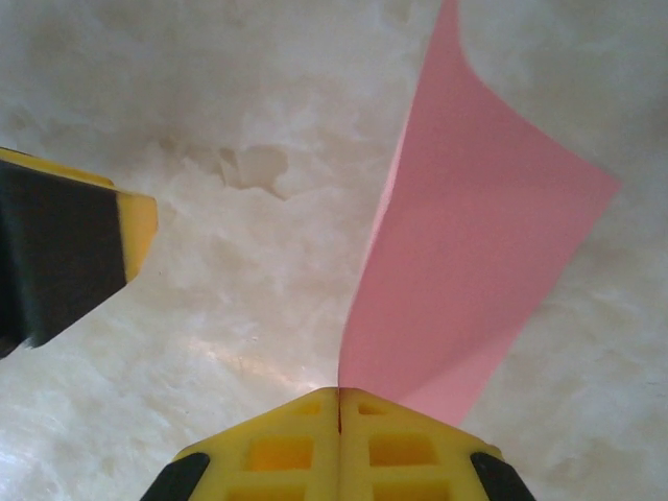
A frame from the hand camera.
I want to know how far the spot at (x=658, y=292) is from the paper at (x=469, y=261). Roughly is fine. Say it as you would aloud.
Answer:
four inches
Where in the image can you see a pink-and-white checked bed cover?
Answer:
no pink-and-white checked bed cover visible
